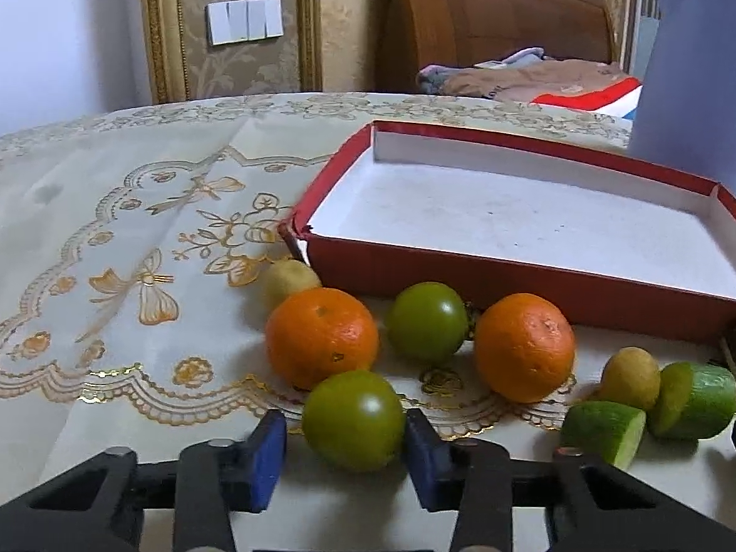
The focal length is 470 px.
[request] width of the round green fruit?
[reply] roughly 1.3 in
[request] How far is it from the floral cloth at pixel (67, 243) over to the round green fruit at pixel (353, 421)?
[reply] roughly 10.1 in
